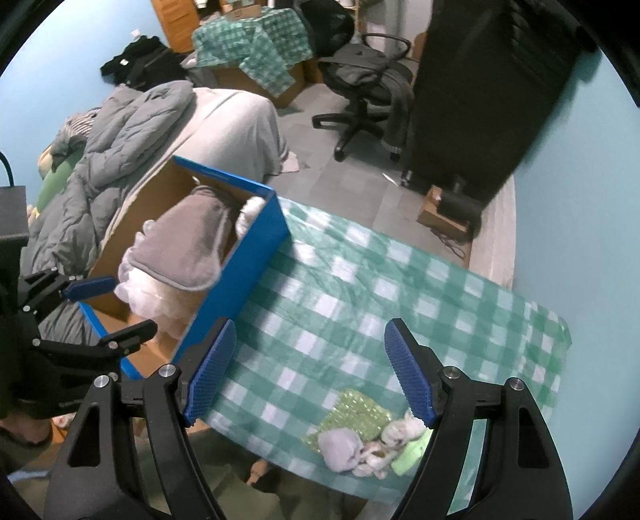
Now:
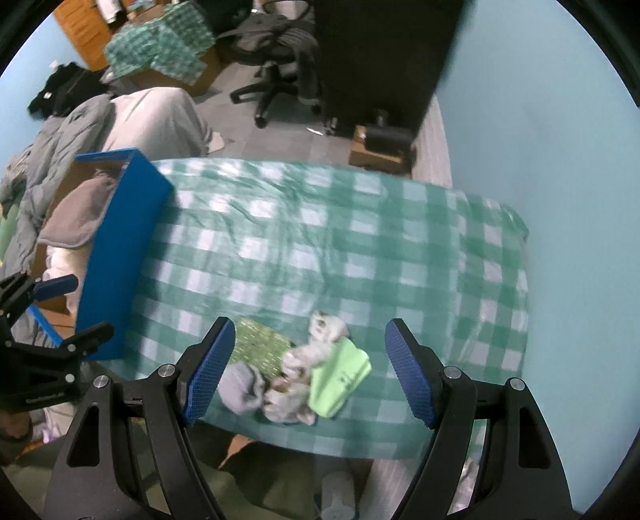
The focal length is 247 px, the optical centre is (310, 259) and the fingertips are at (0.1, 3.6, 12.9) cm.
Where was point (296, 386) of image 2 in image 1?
[391, 452]
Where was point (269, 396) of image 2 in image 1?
[365, 458]
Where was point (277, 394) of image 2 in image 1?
[374, 458]
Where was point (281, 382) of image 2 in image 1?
[379, 448]
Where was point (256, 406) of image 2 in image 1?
[353, 466]
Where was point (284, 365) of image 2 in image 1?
[387, 436]
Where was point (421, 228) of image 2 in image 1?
[503, 333]
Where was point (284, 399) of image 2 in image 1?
[381, 462]
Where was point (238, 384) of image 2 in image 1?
[347, 449]
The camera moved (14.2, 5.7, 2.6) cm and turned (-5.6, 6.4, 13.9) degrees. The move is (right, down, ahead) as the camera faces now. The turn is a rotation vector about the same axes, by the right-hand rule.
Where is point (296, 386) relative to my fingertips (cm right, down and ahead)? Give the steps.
Same point in image 1: (391, 452)
Lens distortion: too large to triangulate
Depth by eye ≈ 23.4 cm
Right of the camera ≈ -1.4 cm
Down from the camera ≈ 13.3 cm
Offset = (right, down, depth) − fingertips = (-1.4, 13.3, 23.4) − (0.1, 3.6, 12.9) = (-1.5, 9.7, 10.5) cm
Is that point where the fingertips would close? no
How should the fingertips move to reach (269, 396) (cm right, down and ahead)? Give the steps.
Same point in image 1: (365, 458)
Lens distortion: too large to triangulate
Depth by eye ≈ 23.1 cm
Right of the camera ≈ -4.3 cm
Down from the camera ≈ 14.5 cm
Offset = (right, down, depth) − fingertips = (-4.3, 14.5, 23.1) − (0.1, 3.6, 12.9) = (-4.4, 10.9, 10.2) cm
Is that point where the fingertips would close? no
